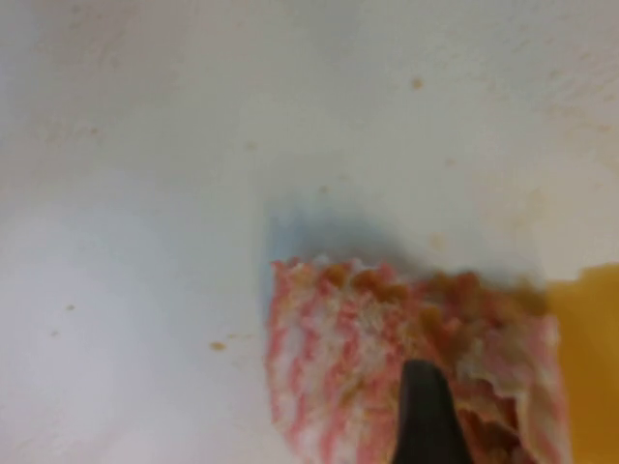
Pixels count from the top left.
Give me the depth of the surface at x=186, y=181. Approx. 224 mm.
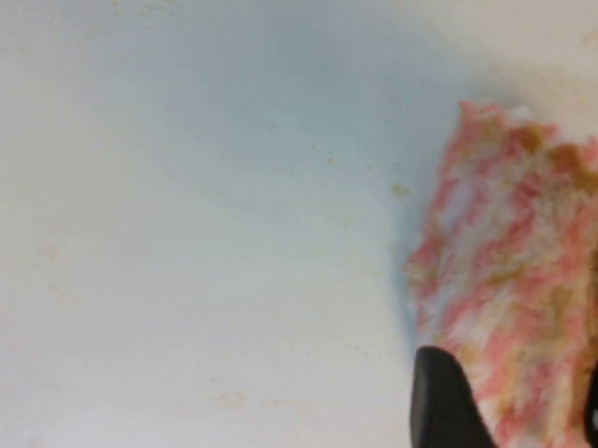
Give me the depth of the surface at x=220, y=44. Approx. 276 mm.
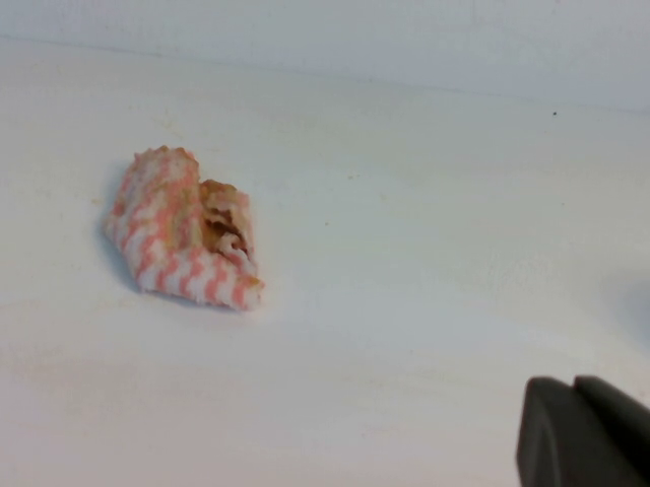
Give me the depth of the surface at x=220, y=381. Approx. 302 mm.
